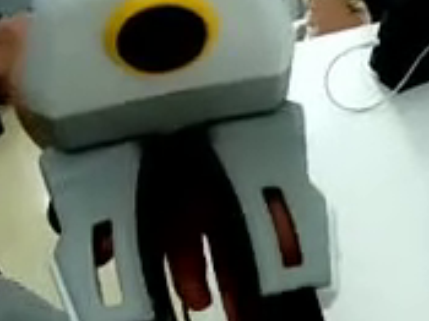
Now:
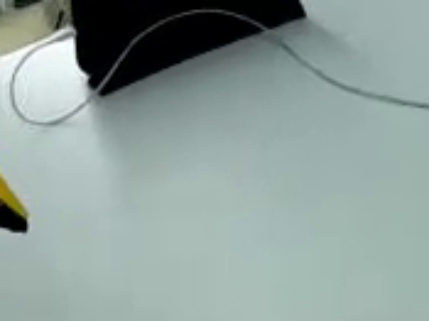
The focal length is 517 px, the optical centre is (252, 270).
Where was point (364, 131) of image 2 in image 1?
out of view
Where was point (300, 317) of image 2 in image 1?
out of view
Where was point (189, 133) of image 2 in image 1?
out of view
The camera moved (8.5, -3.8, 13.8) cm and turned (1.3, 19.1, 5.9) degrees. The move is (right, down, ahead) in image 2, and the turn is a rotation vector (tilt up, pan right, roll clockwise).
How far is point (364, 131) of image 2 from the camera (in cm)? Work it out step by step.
Match in image 1: out of view, so can't triangulate
Estimated depth: about 33.8 cm
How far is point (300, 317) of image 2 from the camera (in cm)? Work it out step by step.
Match in image 1: out of view, so can't triangulate
Estimated depth: about 24.3 cm
